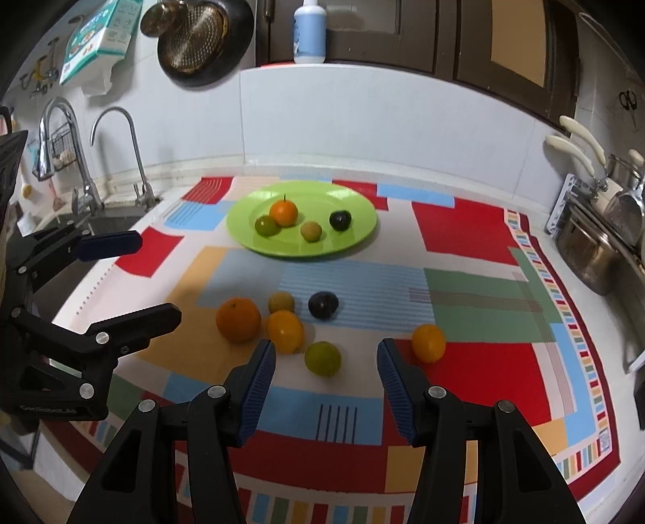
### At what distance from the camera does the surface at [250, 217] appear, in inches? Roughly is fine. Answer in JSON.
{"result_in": 14}

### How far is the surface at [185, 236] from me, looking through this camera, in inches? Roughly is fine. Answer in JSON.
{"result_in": 13}

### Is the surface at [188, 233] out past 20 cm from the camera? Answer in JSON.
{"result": true}

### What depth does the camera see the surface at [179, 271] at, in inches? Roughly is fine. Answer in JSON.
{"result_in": 11}

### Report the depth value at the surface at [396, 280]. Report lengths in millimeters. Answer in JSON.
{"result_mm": 277}

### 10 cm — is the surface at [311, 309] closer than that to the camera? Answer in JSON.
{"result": false}

